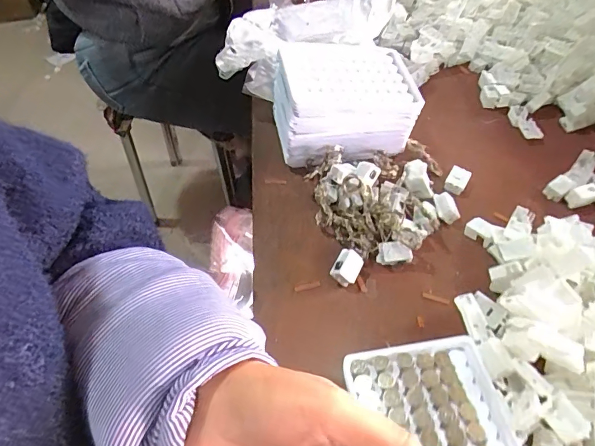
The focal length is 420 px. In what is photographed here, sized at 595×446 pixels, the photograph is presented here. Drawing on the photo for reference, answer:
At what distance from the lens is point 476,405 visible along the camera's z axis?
270mm

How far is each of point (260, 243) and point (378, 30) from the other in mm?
318

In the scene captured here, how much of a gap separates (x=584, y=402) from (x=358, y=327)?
0.158 metres

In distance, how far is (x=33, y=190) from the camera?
0.891 ft

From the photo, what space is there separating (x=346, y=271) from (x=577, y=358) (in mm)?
166

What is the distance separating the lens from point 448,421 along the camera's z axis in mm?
263

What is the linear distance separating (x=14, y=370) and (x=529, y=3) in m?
0.782

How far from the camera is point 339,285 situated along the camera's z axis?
0.356m

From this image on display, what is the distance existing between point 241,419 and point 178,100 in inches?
31.19

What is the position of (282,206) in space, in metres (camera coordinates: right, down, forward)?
(-0.015, -0.016, 0.411)

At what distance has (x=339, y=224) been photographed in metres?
0.389

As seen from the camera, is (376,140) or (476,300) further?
(376,140)

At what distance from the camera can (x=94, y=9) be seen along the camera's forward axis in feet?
2.501

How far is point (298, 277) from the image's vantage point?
358mm

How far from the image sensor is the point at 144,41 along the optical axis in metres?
0.800

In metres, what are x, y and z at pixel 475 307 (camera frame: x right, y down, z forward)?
(0.140, 0.067, 0.327)

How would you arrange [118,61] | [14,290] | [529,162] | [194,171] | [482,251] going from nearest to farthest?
[14,290]
[482,251]
[529,162]
[118,61]
[194,171]

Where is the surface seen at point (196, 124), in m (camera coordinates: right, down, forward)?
(-0.218, -0.212, 0.897)

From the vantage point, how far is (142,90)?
0.841 metres

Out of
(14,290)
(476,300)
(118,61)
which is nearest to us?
(14,290)

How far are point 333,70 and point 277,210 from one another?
0.501 feet

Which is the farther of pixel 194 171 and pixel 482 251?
pixel 194 171

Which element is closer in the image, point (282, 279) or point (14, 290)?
point (14, 290)
